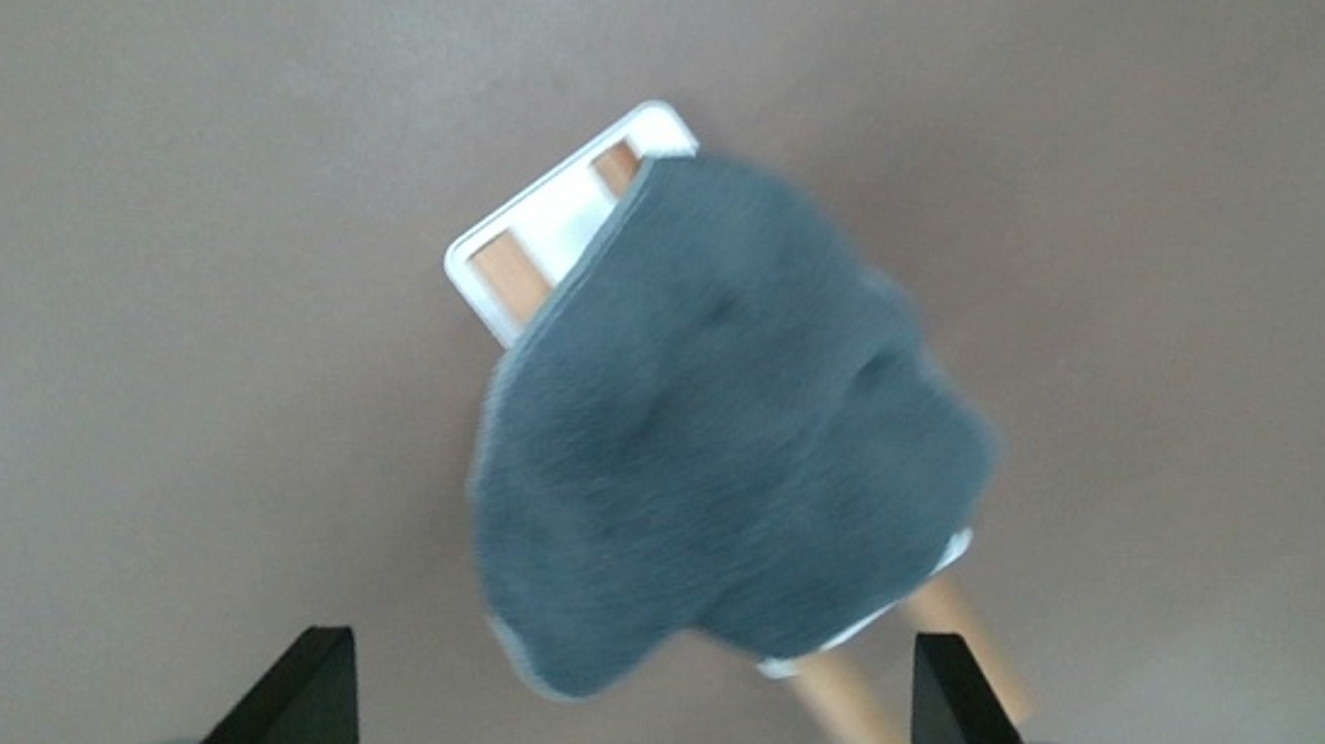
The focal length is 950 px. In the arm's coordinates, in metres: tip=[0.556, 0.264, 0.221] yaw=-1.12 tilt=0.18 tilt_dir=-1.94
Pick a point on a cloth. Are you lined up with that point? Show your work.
Cloth: pixel (716, 432)
Spot straight below the gripper: (614, 438)
Gap right in the picture: about 0.028 m
Gap up in the picture: about 0.000 m
Picture right, in the arm's axes = (cos(yaw), sin(yaw)) = (cos(-1.12), sin(-1.12)) = (0.436, -0.900)
Picture up, in the arm's axes = (-sin(yaw), cos(yaw)) = (0.900, 0.436)
Move = gap right * picture right + gap up * picture up = 0.028 * (0.436, -0.900) + 0.000 * (0.900, 0.436) = (0.012, -0.025) m
Goal = tip + move = (0.556, 0.264) + (0.012, -0.025) = (0.568, 0.239) m
Distance to move = sqrt(0.012^2 + (-0.025)^2) = 0.028 m
Lined up (within 0.02 m)? 0.028 >= 0.02, so no
